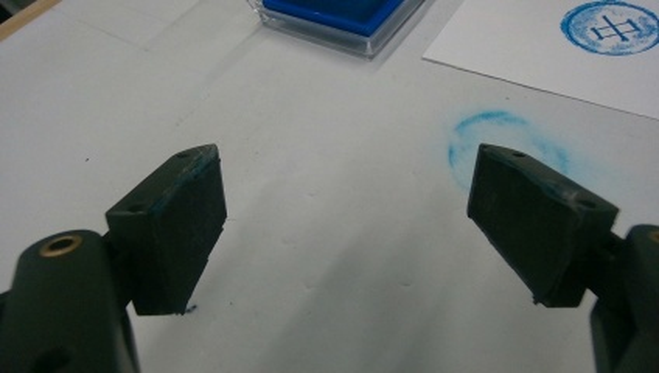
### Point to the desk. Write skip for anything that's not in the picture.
(x=327, y=218)

